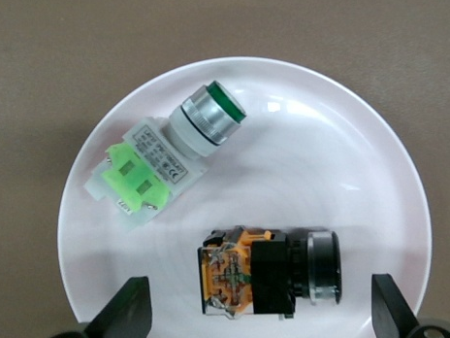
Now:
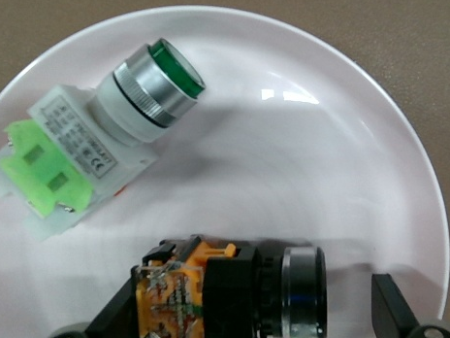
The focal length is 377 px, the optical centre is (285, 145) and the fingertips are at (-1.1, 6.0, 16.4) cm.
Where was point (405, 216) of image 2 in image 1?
[398, 208]
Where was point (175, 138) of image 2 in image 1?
[221, 152]
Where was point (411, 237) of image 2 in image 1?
[402, 225]
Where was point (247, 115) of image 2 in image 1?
[275, 133]
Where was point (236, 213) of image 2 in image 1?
[268, 208]
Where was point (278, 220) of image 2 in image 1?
[301, 212]
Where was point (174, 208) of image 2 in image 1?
[221, 205]
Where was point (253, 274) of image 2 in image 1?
[286, 252]
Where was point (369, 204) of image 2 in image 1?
[369, 199]
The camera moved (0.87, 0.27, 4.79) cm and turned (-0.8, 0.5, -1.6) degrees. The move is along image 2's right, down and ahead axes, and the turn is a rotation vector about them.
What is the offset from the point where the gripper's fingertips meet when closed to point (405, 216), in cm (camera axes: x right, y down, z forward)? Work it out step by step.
Same point in image 1: (398, 208)
Lens distortion: small, but the point shifts too little to triangulate reliably
Estimated depth ~ 14.4 cm
Right of the camera = (x - centre x) * depth / focal length = (405 - 285) * 14.4 / 377 = 4.6 cm
Down from the camera = (y - centre y) * depth / focal length = (216 - 145) * 14.4 / 377 = 2.7 cm
Offset = (right, down, depth) - fingertips = (4.6, 2.7, 14.4) - (-1.1, 6.0, 16.4) = (5.7, -3.3, -2.0) cm
Between the fingers? no
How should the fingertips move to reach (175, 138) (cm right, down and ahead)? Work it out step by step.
Same point in image 1: (221, 152)
Lens distortion: small
Without the rotation = (221, 152) rotated by (0.8, -0.5, 1.6) degrees = (218, 145)
Parallax in x = 218 - 175 = 43 px
Pixels from centre = 218 - 285 = -67 px
Depth = (focal length * move right - pixels from centre * move ahead) / parallax = (377 * 0.87 - (-67) * 4.79) / 43 = (327.99 - (-320.93)) / 43 = 648.92 / 43 = 15.1 cm
Right of the camera = (x - centre x) * depth / focal length = (175 - 285) * 15.1 / 377 = -4.4 cm
Down from the camera = (y - centre y) * depth / focal length = (138 - 145) * 15.1 / 377 = -0.3 cm
Offset = (right, down, depth) - fingertips = (-4.4, -0.3, 15.1) - (-1.1, 6.0, 16.4) = (-3.3, -6.3, -1.3) cm
Between the fingers? no
